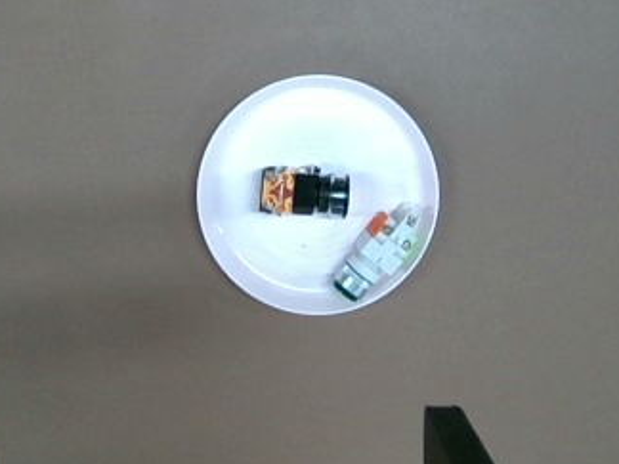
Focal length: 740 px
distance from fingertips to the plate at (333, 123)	42.2 cm
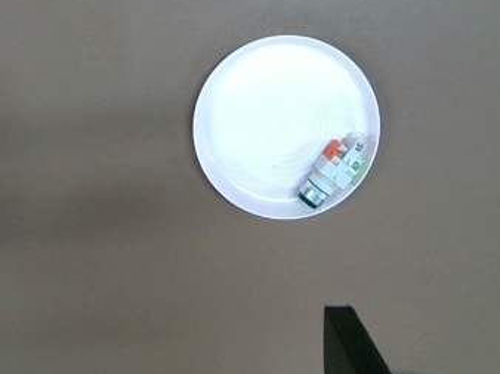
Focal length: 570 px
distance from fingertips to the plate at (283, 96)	43.0 cm
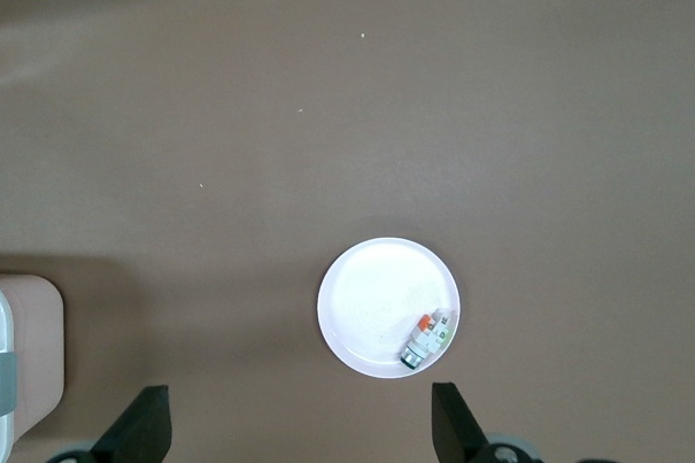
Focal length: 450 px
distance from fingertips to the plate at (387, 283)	43.4 cm
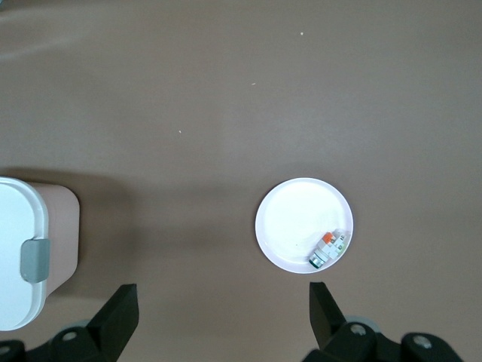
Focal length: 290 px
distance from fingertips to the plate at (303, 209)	41.8 cm
